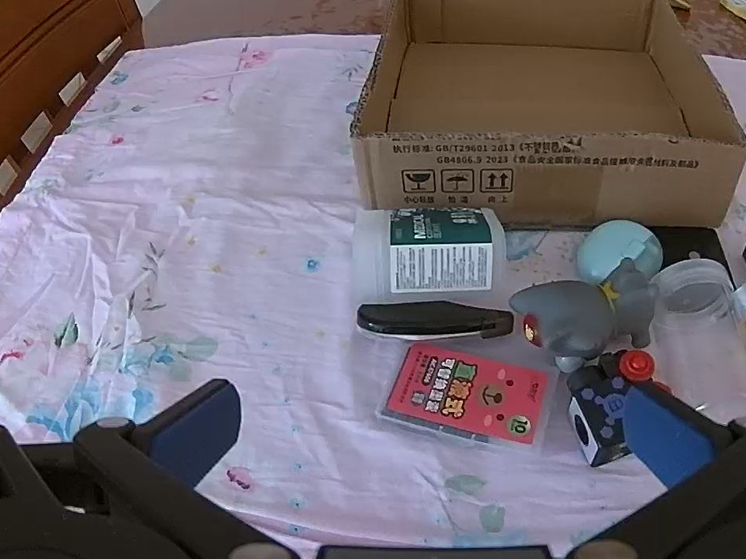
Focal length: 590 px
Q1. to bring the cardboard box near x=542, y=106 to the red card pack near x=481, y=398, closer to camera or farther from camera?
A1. closer

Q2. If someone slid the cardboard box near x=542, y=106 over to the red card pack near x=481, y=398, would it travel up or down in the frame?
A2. down

